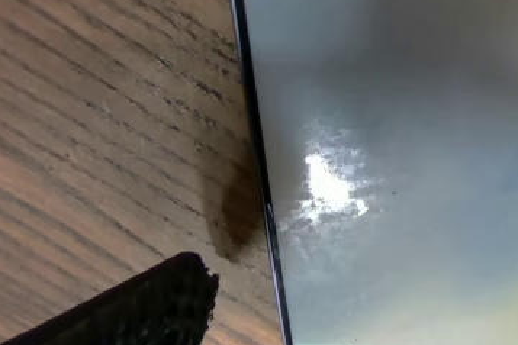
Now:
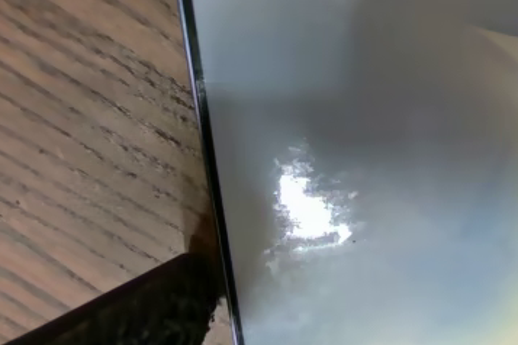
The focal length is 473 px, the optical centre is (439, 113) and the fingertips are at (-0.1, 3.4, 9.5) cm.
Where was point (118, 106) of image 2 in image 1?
[161, 59]
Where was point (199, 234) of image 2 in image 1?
[237, 187]
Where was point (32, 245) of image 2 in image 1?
[82, 198]
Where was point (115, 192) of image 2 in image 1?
[159, 145]
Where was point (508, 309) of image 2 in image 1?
out of view
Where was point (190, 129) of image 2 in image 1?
[232, 83]
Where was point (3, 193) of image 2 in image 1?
[53, 146]
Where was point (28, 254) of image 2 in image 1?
[78, 206]
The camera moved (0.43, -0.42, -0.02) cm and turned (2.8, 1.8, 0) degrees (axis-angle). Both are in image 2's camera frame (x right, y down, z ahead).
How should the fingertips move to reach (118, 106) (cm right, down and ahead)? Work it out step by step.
Match in image 1: (161, 59)
Lens distortion: small
Corrected for the turn = (161, 59) rotated by (-2.8, -1.8, 0) degrees = (142, 81)
Parallax in y = 81 − 106 = -25 px
Pixels from centre = 81 − 113 = -32 px
Depth = (focal length × move down − pixels from centre × move ahead) ÷ parallax = (473 × (-0.42) − (-32) × (-0.02)) ÷ (-25) = (-198.66 − 0.64) ÷ (-25) = -199.3 ÷ (-25) = 8.0 cm
Right of the camera = (x − centre x) × depth ÷ focal length = (118 − 439) × 8.0 ÷ 473 = -5.4 cm
Down from the camera = (y − centre y) × depth ÷ focal length = (106 − 113) × 8.0 ÷ 473 = -0.1 cm
From the fingertips = (right, down, depth) − fingertips = (-5.4, -0.1, 8.0) − (-0.1, 3.4, 9.5) = (-5.3, -3.5, -1.5) cm
Between the fingers? no
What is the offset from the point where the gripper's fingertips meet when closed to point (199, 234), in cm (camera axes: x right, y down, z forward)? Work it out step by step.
Match in image 1: (237, 187)
Lens distortion: small
Corrected for the turn = (237, 187) rotated by (-2.8, -1.8, 0) degrees = (217, 212)
Parallax in y = 212 − 234 = -22 px
Pixels from centre = 212 − 113 = 99 px
Depth = (focal length × move down − pixels from centre × move ahead) ÷ parallax = (473 × (-0.42) − 99 × (-0.02)) ÷ (-22) = (-198.66 − (-1.98)) ÷ (-22) = -196.68 ÷ (-22) = 8.9 cm
Right of the camera = (x − centre x) × depth ÷ focal length = (199 − 439) × 8.9 ÷ 473 = -4.5 cm
Down from the camera = (y − centre y) × depth ÷ focal length = (234 − 113) × 8.9 ÷ 473 = 2.3 cm
From the fingertips = (right, down, depth) − fingertips = (-4.5, 2.3, 8.9) − (-0.1, 3.4, 9.5) = (-4.4, -1.1, -0.6) cm
Between the fingers? maybe
